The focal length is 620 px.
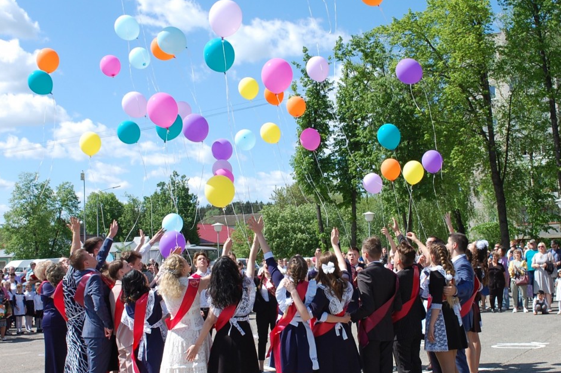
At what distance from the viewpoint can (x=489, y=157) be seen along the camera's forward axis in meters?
27.4

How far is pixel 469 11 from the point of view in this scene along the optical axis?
25753 millimetres

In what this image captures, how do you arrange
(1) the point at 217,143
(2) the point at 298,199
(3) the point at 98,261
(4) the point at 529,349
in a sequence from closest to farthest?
(3) the point at 98,261 → (4) the point at 529,349 → (1) the point at 217,143 → (2) the point at 298,199

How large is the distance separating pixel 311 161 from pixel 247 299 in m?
27.2

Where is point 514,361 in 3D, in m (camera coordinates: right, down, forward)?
(3.59, 2.68, 9.30)

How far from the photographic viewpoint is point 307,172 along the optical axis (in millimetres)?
32813

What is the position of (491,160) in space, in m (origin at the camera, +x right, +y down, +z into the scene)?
(9.35, -1.14, 27.15)

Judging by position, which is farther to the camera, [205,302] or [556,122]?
[556,122]

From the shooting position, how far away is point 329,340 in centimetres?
575

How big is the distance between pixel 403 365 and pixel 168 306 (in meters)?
2.48

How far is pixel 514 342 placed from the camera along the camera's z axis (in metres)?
11.2

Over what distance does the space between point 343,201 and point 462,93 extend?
11.7m

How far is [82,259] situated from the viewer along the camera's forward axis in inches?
265

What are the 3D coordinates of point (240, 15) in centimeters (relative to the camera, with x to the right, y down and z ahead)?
(-70, -298, 1091)

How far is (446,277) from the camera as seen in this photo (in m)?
6.45

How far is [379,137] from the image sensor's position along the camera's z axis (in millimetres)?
12624

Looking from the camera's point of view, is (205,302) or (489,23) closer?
(205,302)

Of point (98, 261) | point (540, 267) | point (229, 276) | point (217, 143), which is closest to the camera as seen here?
point (229, 276)

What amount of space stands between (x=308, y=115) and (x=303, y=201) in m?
41.9

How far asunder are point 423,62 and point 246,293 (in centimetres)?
2417

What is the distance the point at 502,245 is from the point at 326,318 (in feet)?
73.2

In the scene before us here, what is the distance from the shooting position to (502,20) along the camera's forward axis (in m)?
27.4
